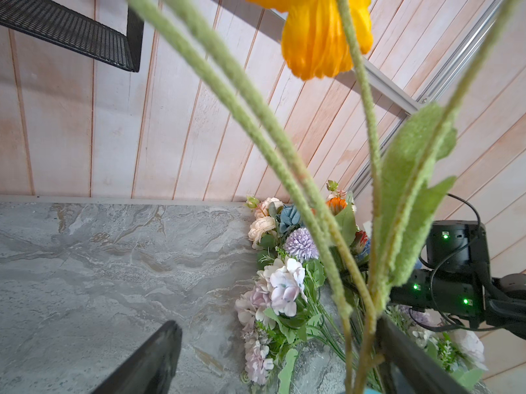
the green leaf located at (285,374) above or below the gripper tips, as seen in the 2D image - Below.
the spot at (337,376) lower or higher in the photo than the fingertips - Lower.
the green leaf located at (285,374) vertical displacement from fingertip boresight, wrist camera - Down by 0.220m.
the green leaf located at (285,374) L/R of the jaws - Right.
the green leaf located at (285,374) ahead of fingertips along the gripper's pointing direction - 0.099m.
